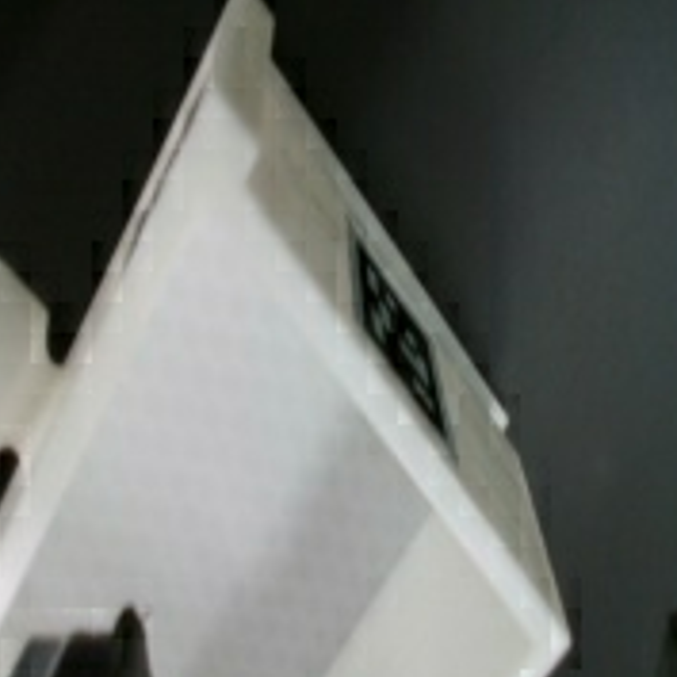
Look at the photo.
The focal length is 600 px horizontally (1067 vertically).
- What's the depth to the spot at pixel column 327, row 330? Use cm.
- About 9 cm.
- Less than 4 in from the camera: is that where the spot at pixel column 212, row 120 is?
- yes
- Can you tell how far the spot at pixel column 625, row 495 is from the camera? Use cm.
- Close to 16 cm.
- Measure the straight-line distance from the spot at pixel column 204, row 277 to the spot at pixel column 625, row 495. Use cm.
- Estimated: 11 cm.
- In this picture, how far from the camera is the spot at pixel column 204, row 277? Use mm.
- 133 mm or so.
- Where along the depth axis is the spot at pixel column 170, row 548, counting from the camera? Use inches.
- That's 6 in.
